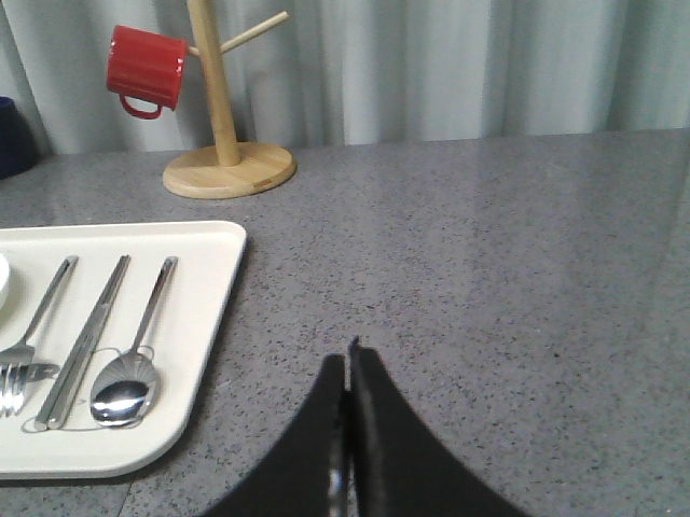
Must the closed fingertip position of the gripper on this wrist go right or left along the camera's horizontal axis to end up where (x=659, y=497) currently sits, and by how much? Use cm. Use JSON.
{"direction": "right", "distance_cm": 14.4}

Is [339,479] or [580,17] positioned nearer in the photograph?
[339,479]

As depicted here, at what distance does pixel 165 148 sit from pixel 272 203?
0.799ft

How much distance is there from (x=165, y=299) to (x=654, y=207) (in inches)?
17.33

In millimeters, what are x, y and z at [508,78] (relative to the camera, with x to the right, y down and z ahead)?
(202, -204, 647)

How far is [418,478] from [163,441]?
23.7cm

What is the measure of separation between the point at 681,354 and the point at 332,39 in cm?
48.0

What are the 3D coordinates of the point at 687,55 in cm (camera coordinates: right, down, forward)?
(40.6, -22.4, 62.8)

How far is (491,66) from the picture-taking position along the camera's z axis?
0.631m

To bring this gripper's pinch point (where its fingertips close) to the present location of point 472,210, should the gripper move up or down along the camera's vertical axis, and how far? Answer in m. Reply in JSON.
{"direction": "up", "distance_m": 0.066}

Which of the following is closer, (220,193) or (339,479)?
(339,479)

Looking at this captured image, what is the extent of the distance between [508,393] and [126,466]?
0.206m

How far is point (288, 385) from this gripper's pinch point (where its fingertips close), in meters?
0.213

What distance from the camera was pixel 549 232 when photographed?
1.529ft

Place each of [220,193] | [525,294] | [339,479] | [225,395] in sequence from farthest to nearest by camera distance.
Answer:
1. [220,193]
2. [525,294]
3. [225,395]
4. [339,479]

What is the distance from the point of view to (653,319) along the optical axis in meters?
0.358

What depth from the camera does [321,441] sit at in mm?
79

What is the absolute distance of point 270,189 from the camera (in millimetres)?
575

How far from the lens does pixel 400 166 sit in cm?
61.3

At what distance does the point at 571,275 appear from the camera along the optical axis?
40.7 cm

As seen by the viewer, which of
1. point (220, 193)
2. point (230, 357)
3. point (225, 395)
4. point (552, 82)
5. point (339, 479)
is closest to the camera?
point (339, 479)

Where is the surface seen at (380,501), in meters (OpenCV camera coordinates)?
(0.005, 0.031, 0.065)

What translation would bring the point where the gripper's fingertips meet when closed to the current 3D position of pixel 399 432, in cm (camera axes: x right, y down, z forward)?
(0.6, -0.4, -3.6)

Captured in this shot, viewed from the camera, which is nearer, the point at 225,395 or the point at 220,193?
the point at 225,395

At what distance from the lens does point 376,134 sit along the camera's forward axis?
679 millimetres

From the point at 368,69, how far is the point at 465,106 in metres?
0.129

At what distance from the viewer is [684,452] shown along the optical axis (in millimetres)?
267
